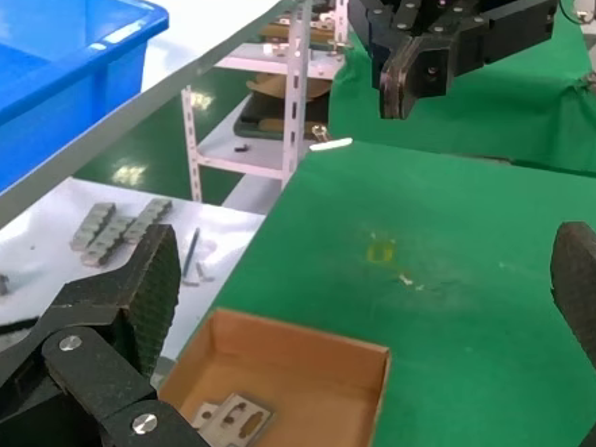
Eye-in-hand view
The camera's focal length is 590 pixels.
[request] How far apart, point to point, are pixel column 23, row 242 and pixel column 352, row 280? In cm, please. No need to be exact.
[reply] 54
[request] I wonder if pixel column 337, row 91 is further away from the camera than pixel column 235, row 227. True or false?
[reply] True.
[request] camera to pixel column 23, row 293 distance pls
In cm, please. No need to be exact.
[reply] 84
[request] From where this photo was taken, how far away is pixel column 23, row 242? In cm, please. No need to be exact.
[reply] 93
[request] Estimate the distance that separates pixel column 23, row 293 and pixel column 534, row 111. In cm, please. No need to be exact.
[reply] 115
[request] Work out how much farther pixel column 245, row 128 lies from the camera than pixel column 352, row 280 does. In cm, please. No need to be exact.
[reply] 132
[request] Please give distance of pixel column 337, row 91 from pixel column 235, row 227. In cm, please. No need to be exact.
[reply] 61
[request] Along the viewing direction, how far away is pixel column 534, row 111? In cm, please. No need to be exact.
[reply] 137
